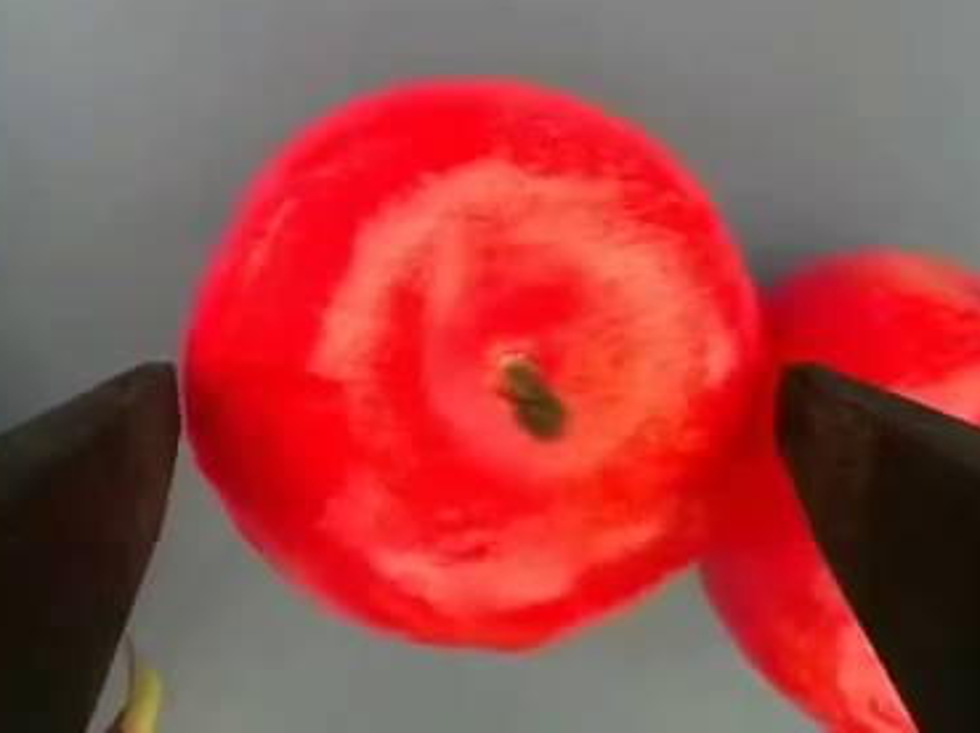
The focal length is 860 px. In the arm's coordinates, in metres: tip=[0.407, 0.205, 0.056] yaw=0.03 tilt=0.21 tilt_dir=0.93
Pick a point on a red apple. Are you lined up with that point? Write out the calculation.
Red apple: pixel (471, 362)
Going straight down, the gripper lands at: (476, 412)
Offset right in the image: about -0.005 m
Offset up in the image: about 0.011 m
Image right, in the arm's axes = (cos(yaw), sin(yaw)) = (cos(0.03), sin(0.03)) = (1.000, 0.030)
Image up, in the arm's axes = (-sin(yaw), cos(yaw)) = (-0.030, 1.000)
Move = offset right * image right + offset up * image up = -0.005 * (1.000, 0.030) + 0.011 * (-0.030, 1.000) = (-0.005, 0.011) m
Target = tip + move = (0.407, 0.205) + (-0.005, 0.011) = (0.402, 0.216) m
Length of the move = sqrt((-0.005)^2 + 0.011^2) = 0.012 m
Lined up (within 0.02 m)? 0.012 < 0.02, so yes
